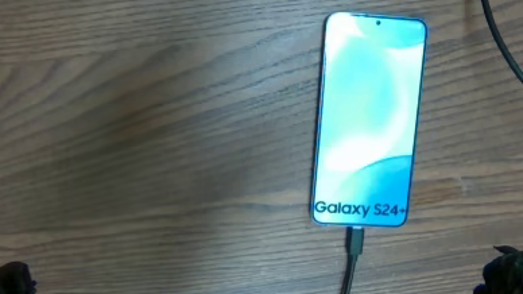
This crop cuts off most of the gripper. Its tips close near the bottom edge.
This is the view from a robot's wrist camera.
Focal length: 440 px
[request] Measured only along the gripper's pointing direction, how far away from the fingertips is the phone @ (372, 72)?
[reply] 237 millimeters.
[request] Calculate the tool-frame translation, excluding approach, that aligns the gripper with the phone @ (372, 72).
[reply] Right 93 millimeters, down 30 millimeters.
